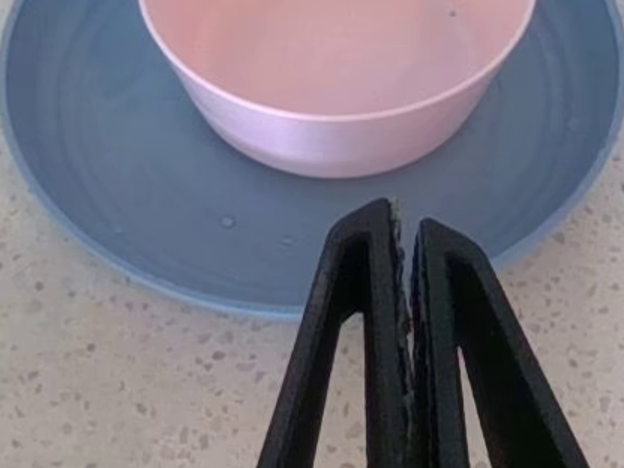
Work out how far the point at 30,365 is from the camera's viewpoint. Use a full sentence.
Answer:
Along the camera's viewing axis, the point at 30,365 is 28.1 centimeters out.
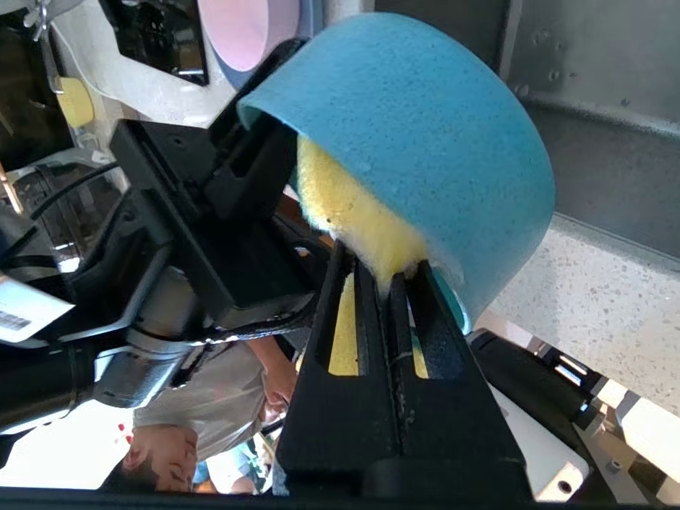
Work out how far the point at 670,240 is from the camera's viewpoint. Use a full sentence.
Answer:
Along the camera's viewing axis, the point at 670,240 is 32.1 centimeters out.
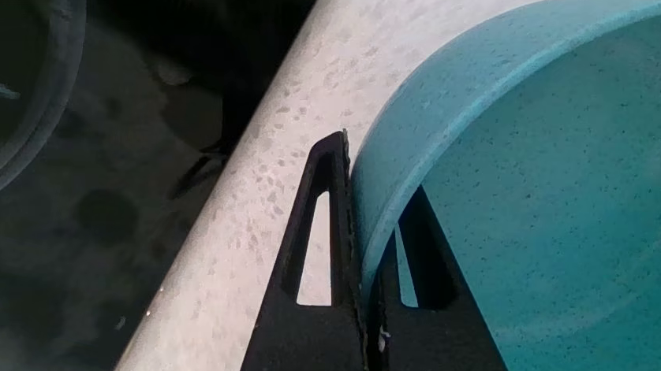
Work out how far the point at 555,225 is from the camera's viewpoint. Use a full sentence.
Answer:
Along the camera's viewing axis, the point at 555,225 is 15.5 centimeters out.
